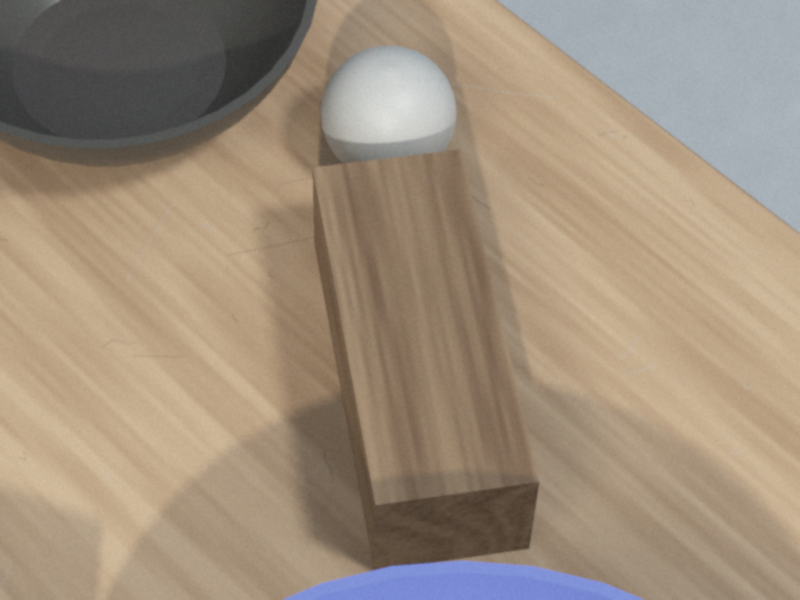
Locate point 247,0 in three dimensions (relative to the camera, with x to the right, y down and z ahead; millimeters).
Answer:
(-47, -93, 661)

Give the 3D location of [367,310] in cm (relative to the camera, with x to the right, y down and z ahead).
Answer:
(-0.9, 0.3, 56.9)

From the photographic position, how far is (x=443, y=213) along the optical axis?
588 millimetres

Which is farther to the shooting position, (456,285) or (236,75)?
(236,75)

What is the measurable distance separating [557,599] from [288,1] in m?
0.228

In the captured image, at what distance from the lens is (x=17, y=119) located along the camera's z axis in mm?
638

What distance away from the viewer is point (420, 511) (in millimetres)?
543

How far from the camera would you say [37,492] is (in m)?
0.578

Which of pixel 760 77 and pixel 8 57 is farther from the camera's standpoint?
pixel 760 77

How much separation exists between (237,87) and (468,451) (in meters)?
0.158

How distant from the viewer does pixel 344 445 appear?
58.8cm

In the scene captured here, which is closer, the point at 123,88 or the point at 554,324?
the point at 554,324

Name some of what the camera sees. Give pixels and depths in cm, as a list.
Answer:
- block [422,361]: 56.1 cm

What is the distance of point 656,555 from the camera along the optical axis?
1.874 ft

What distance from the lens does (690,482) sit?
1.916 feet

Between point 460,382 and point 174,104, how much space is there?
149 millimetres

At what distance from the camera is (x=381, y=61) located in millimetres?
614

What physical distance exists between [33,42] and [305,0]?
0.093 meters
